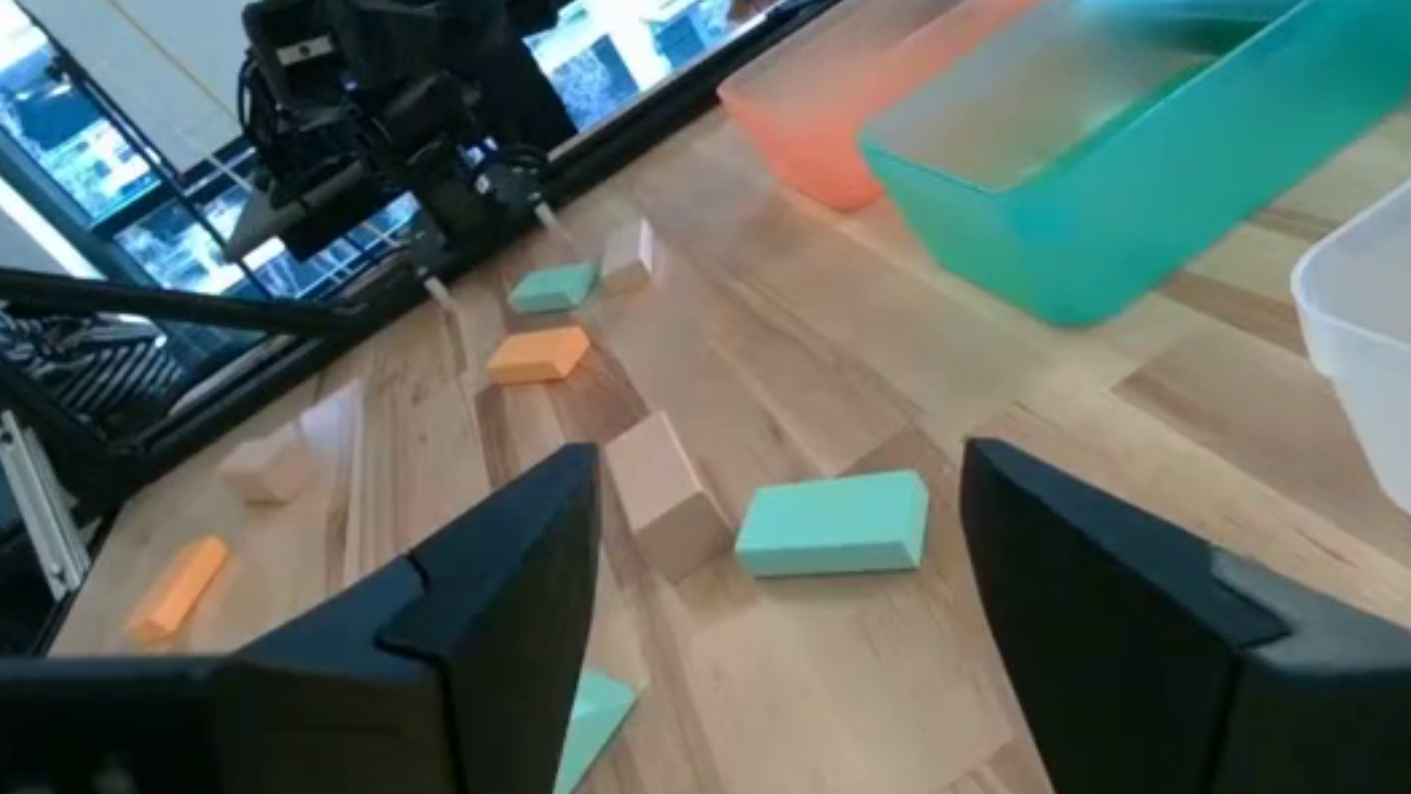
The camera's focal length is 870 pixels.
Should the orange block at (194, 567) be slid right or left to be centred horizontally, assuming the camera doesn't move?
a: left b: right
b
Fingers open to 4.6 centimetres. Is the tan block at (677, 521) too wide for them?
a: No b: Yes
a
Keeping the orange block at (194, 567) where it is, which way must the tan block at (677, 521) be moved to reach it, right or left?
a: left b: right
a
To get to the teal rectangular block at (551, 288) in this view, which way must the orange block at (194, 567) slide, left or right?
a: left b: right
b
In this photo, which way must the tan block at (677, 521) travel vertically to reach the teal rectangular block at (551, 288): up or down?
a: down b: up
b
